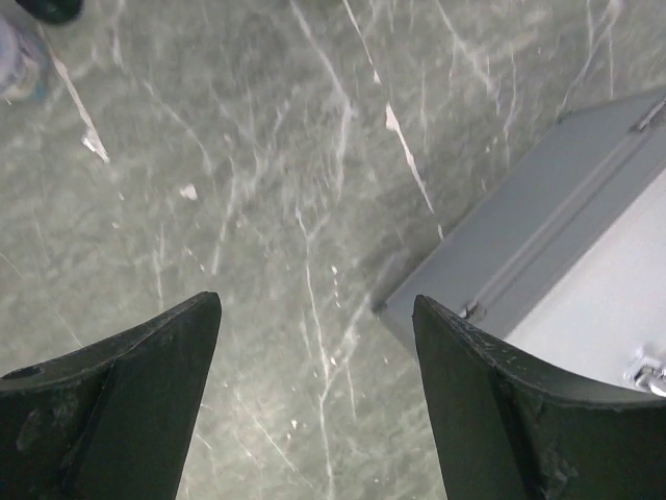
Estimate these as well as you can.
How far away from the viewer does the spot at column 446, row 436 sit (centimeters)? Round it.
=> 11 cm
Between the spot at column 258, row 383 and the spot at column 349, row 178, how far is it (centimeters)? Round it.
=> 20 cm
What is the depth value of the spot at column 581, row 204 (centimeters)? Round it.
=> 24 cm
